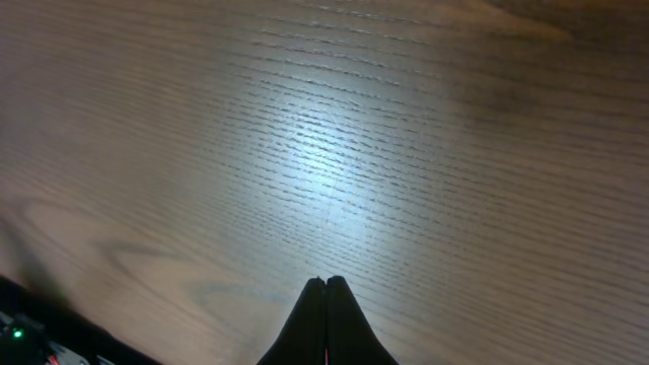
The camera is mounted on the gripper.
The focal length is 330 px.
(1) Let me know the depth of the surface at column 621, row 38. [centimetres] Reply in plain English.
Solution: Seen from the camera, the surface at column 621, row 38 lies at a depth of 9.9 cm.
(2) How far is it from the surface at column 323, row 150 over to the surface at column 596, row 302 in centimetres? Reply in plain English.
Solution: As the crow flies, the surface at column 323, row 150 to the surface at column 596, row 302 is 13.7 cm.
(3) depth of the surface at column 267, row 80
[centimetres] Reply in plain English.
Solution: The surface at column 267, row 80 appears at a camera distance of 14.9 cm.
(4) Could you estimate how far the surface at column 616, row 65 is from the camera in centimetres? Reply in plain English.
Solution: Looking through the camera, the surface at column 616, row 65 is about 10.2 cm away.
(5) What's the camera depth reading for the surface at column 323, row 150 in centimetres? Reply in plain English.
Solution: The distance from the camera to the surface at column 323, row 150 is 15.6 cm.
